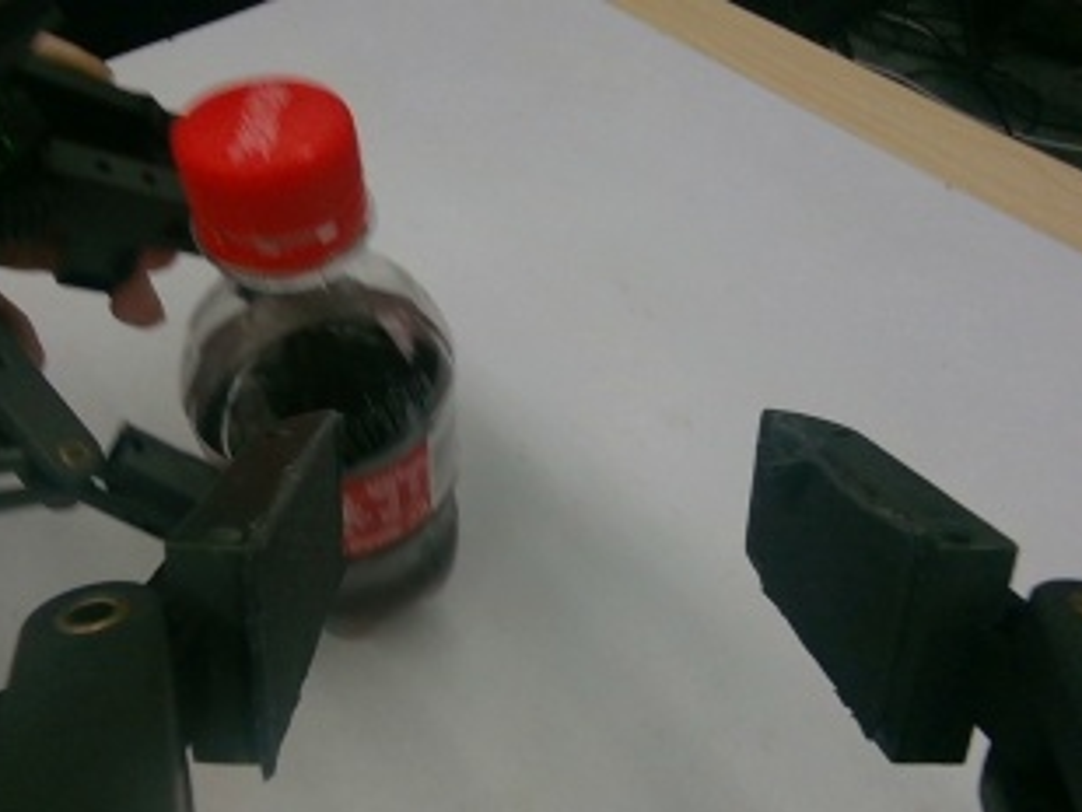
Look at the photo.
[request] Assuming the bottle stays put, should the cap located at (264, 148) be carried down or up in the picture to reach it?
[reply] down
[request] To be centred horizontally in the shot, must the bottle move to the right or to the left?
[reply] right
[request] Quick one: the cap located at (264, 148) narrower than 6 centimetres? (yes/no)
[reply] Yes.
